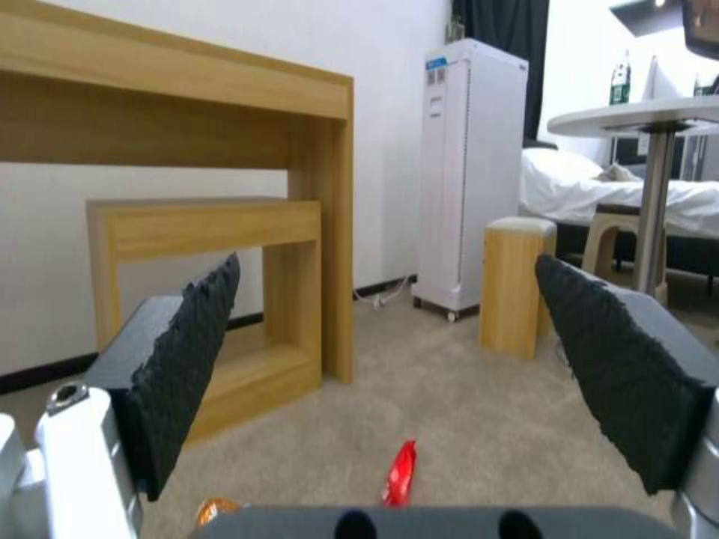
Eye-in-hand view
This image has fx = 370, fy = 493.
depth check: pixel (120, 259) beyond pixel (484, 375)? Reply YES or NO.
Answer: NO
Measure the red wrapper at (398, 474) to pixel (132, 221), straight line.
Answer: about 75.3 centimetres
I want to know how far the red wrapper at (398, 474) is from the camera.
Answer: about 84.9 centimetres
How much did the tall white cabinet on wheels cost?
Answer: The photo can't show its price
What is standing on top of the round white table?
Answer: A green bottle
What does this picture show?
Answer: A low view between two dark gripper fingers of a carpeted room with wooden furniture, a tall white cabinet, a bed, a round table and small shiny wrapped items on the floor.
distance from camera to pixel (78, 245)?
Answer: about 128.4 centimetres
